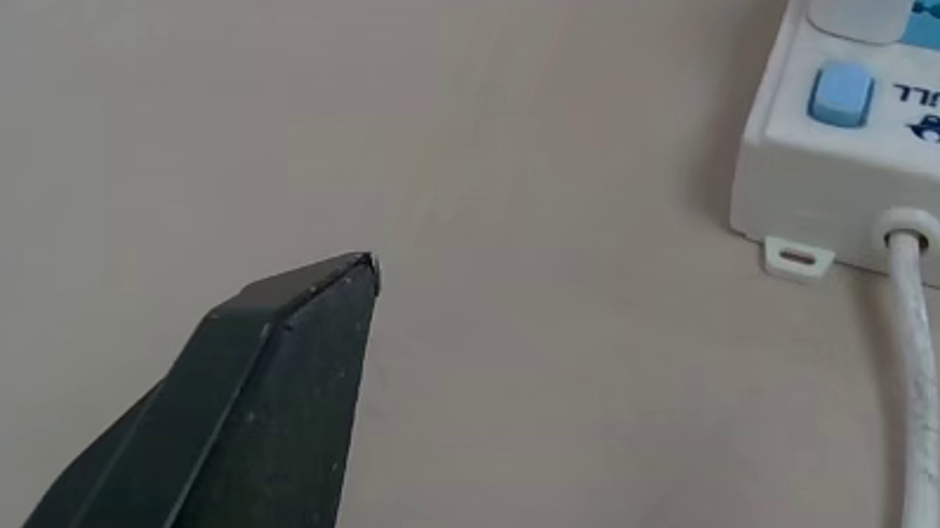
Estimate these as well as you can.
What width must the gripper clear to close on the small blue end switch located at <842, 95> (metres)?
0.012 meters.
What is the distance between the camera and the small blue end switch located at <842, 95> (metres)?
0.197 meters.
